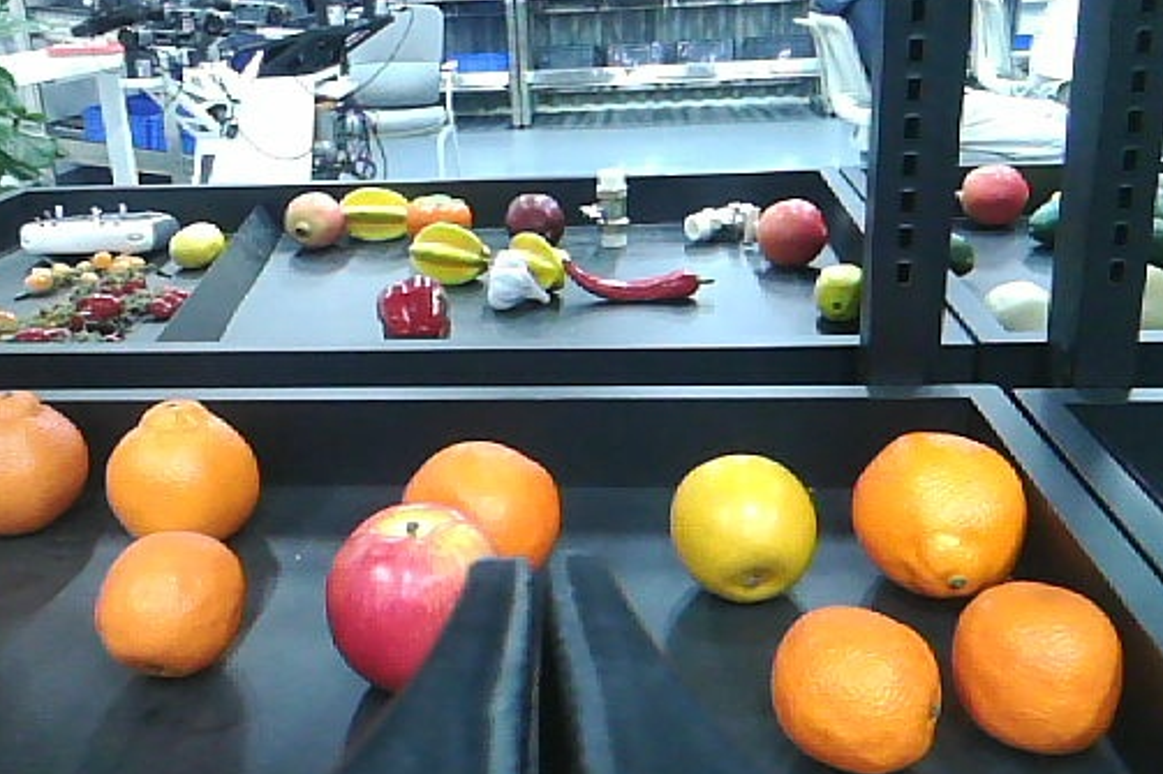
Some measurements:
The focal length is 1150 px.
How wide should I open the fingers to get around the dark red apple at (794, 227) (metres)? Tell me briefly.

About 0.08 m, judging by the image.

